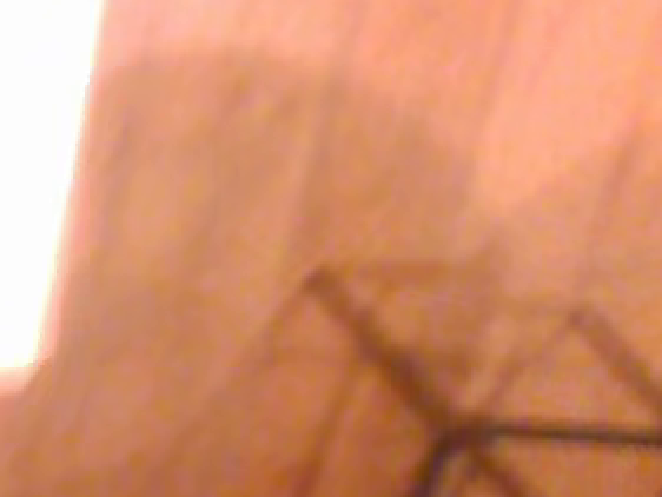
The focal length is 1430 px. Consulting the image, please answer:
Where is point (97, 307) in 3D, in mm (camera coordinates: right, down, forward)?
(-51, 13, 310)

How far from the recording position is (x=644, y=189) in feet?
1.233

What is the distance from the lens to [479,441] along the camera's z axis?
39.1cm

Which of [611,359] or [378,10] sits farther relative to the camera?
[611,359]

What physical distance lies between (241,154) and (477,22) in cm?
5.9

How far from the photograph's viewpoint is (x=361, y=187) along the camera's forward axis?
32.9 centimetres

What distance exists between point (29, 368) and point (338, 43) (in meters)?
0.097

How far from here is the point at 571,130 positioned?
1.153 ft

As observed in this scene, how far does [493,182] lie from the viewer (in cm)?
34.7

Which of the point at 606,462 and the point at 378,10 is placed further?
the point at 606,462

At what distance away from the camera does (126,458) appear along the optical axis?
0.336 meters

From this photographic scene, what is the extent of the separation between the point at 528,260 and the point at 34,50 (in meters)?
0.151

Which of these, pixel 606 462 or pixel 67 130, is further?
pixel 606 462

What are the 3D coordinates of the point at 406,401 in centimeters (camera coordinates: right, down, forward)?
(1.9, 3.9, 37.3)

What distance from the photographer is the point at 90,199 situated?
0.295 m

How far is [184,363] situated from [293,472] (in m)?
0.052

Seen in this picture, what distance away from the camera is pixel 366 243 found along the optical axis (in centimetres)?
33.9

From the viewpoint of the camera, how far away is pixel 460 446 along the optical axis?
0.388 metres

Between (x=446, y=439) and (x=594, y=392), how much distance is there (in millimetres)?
50

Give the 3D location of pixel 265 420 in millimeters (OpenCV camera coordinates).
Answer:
(-16, 42, 352)

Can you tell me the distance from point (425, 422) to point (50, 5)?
165 mm
